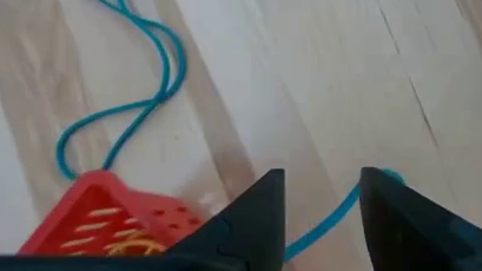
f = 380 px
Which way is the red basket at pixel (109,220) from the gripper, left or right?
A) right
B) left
B

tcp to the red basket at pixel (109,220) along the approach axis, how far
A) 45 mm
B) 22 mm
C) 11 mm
C

